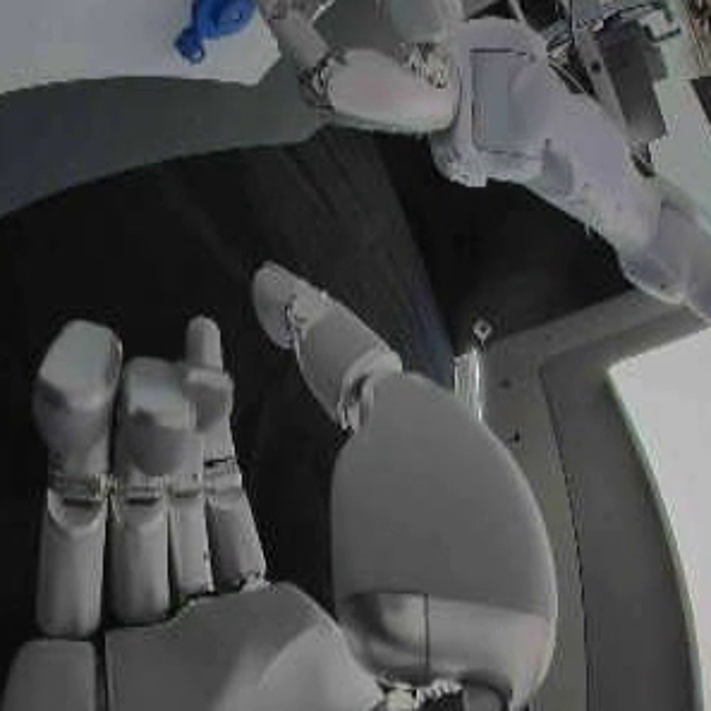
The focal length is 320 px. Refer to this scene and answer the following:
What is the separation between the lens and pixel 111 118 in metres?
0.206

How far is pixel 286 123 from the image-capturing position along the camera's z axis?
575 millimetres

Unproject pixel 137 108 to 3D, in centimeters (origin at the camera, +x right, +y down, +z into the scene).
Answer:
(-19.0, -19.8, 22.8)

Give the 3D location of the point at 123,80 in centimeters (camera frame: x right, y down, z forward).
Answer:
(-17.1, -19.0, 18.2)

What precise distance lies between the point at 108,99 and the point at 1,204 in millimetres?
121

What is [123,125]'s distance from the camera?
0.229 meters

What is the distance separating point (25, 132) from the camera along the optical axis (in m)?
0.130

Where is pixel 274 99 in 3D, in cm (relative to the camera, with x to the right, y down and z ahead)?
(-10.8, -32.6, 44.3)

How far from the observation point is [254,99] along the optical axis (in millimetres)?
401

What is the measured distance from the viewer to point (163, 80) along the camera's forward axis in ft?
0.736

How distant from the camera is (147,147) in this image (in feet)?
0.972

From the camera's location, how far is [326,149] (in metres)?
1.731

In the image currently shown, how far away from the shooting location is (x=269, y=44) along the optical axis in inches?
11.56
